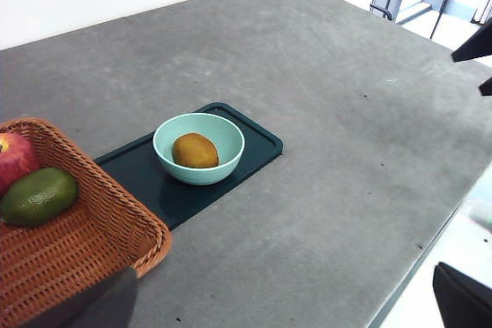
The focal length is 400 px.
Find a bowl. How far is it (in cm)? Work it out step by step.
Position in the image: (199, 175)
Edge pixels: (154, 149), (243, 149)
Span in pixels = 243 − 154 = 89 px
True span ≈ 11.8 cm
Distance from the camera = focal length × true span ÷ span in pixels = 400 × 11.8 ÷ 89 = 53.0 cm
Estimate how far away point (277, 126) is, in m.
0.684
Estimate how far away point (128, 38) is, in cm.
81.7
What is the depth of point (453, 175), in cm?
65.6
